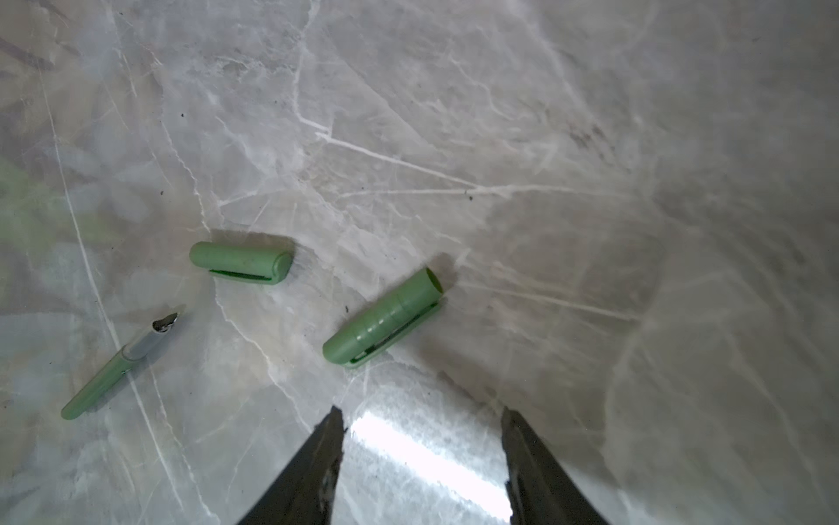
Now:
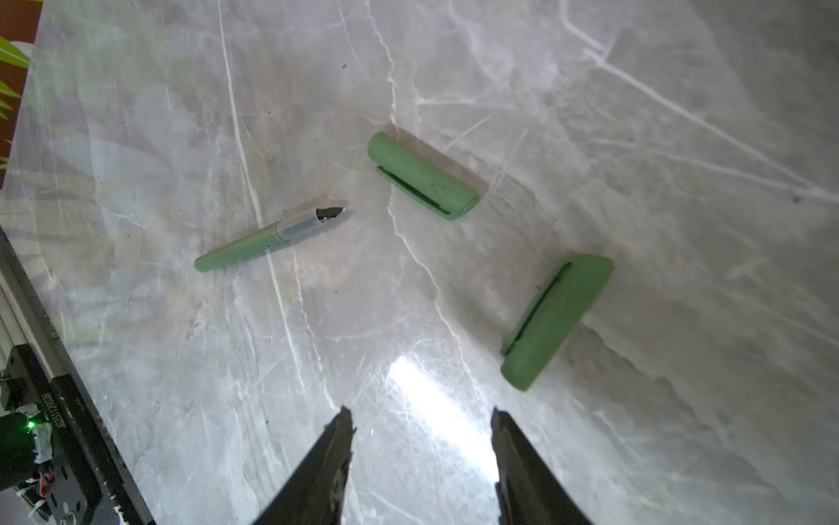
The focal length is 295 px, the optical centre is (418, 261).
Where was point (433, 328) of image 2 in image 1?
[272, 397]
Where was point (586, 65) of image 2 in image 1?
[320, 144]
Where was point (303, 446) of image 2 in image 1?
out of view
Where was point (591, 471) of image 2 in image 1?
[421, 485]
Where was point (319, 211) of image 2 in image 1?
[156, 323]
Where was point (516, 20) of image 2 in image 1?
[269, 125]
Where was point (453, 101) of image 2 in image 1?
[243, 196]
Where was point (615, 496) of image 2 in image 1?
[444, 502]
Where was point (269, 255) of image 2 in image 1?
[131, 379]
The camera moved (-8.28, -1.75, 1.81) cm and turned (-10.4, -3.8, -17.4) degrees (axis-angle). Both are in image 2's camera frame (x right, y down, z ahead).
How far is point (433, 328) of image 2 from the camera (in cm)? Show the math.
Match in image 1: (272, 397)
Lens distortion: small, but non-square pixels can throw off triangulation
Depth by eye ≈ 14.3 cm
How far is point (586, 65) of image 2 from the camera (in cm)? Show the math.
Match in image 1: (320, 144)
Lens distortion: small, but non-square pixels can throw off triangulation
Depth by eye ≈ 11.6 cm
